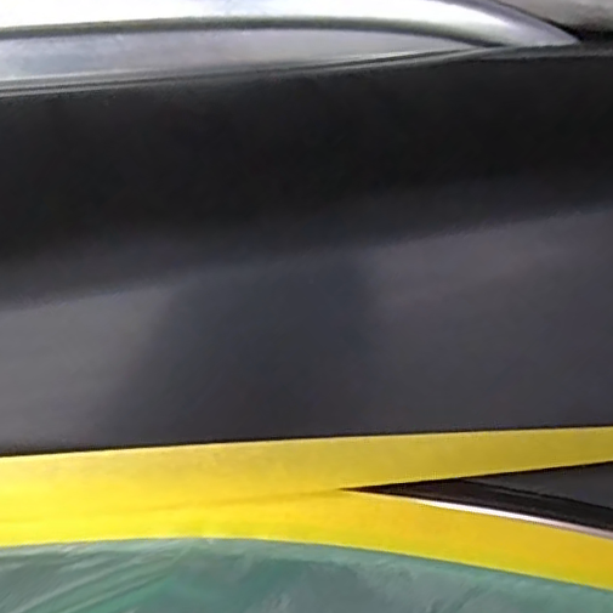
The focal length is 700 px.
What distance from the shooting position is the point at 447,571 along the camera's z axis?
0.680 feet

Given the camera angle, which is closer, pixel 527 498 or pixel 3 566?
pixel 3 566

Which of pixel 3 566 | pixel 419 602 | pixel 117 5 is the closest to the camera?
pixel 3 566

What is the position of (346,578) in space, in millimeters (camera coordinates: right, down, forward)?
(11, 76, 199)

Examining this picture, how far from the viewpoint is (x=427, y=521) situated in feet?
0.678

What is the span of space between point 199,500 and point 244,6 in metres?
0.179

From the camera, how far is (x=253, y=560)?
192 millimetres

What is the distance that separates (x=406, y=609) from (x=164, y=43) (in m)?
0.205

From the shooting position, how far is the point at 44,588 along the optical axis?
7.03 inches

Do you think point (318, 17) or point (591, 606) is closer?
point (591, 606)

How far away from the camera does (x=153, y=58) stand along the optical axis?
0.832 feet

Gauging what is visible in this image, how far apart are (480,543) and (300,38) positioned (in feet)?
0.633

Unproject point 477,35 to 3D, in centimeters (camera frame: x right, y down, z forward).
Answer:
(7.4, -11.7, 29.4)

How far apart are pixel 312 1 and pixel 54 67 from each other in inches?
3.92

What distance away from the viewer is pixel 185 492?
0.188 metres

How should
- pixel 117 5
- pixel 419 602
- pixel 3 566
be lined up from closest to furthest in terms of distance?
pixel 3 566 < pixel 419 602 < pixel 117 5

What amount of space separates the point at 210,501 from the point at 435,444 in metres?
0.066

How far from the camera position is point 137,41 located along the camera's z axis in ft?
0.816

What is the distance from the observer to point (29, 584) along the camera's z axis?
178 millimetres

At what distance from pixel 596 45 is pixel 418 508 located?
0.787 feet

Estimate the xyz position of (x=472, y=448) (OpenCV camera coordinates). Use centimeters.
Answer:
(4.9, 4.1, 20.5)

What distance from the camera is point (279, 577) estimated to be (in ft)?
0.637

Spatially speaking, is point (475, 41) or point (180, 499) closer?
point (180, 499)
